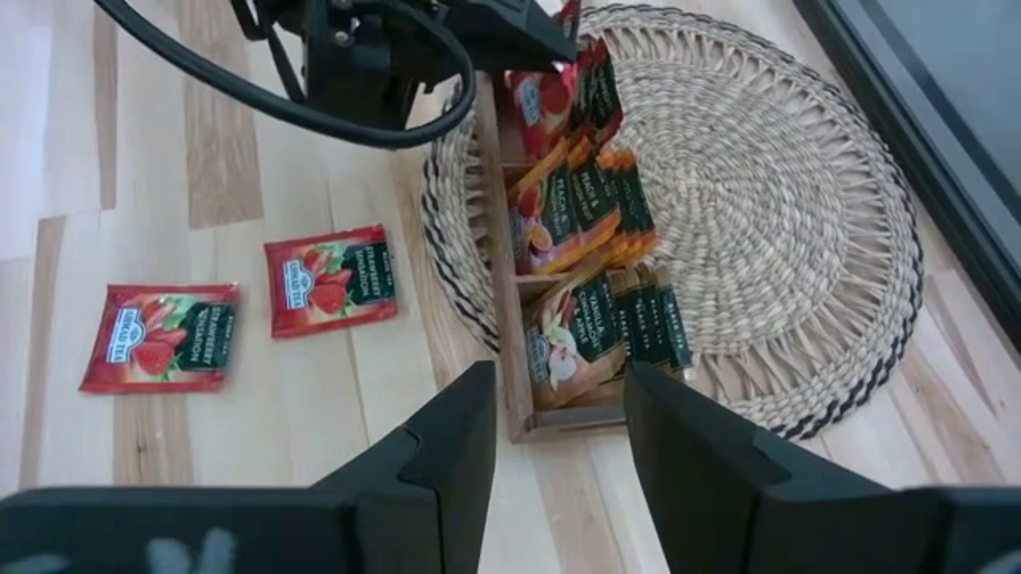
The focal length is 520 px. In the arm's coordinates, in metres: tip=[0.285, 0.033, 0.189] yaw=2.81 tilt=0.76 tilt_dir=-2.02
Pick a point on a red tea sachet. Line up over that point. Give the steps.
Red tea sachet: pixel (161, 351)
Going straight down, the gripper lands at: (491, 459)
Error right in the image ≈ -0.193 m
Error up in the image ≈ 0.057 m
Image right, in the arm's axes = (cos(yaw), sin(yaw)) = (cos(2.81), sin(2.81)) = (-0.946, 0.326)
Image up, in the arm's axes = (-sin(yaw), cos(yaw)) = (-0.326, -0.946)
Move = error right × image right + error up × image up = -0.193 × (-0.946, 0.326) + 0.057 × (-0.326, -0.946) = (0.164, -0.117) m
New position = tip + move = (0.285, 0.033) + (0.164, -0.117) = (0.449, -0.084) m
Distance to move = √(0.164² + (-0.117)²) = 0.201 m
Lined up to begin with (within 0.02 m)? 0.201 ≥ 0.02, so no
